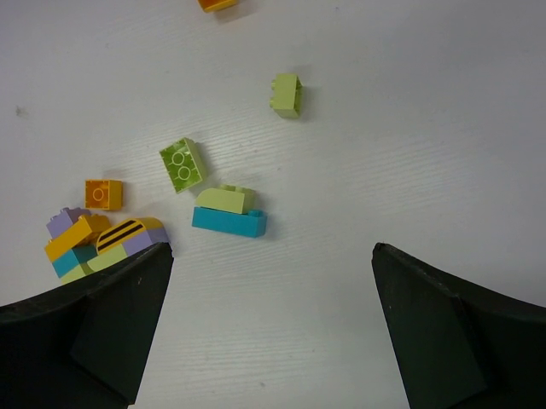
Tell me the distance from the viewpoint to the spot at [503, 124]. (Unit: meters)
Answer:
0.277
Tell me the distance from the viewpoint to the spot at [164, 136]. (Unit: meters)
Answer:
0.355
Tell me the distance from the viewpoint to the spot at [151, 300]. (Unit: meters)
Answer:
0.127
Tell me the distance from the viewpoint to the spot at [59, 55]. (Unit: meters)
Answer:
0.389
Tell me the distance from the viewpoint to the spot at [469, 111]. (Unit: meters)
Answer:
0.283
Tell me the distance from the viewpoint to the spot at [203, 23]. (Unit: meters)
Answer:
0.344
